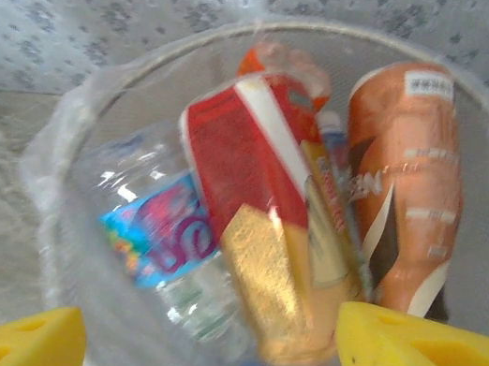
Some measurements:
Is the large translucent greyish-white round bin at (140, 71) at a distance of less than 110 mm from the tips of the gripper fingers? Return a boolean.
False
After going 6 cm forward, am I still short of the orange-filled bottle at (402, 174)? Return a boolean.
True
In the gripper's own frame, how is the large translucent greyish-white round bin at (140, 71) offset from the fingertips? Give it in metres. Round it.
left by 0.05, up by 0.04 and forward by 0.19
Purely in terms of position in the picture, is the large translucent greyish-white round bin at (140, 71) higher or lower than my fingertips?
Higher
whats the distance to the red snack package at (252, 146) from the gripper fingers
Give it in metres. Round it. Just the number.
0.10
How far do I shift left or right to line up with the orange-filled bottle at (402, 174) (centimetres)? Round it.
right by 10
